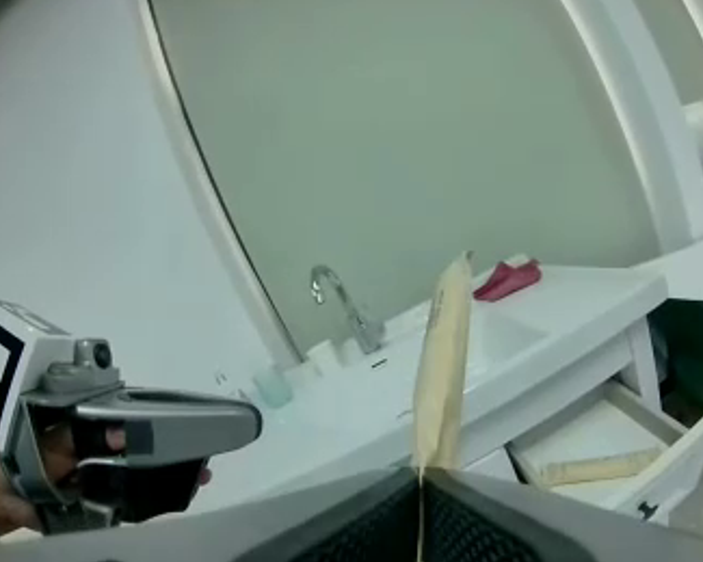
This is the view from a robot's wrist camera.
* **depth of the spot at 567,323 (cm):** 41
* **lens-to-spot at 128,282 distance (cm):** 93
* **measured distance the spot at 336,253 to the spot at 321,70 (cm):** 63
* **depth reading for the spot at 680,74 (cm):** 97
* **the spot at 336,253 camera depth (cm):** 106
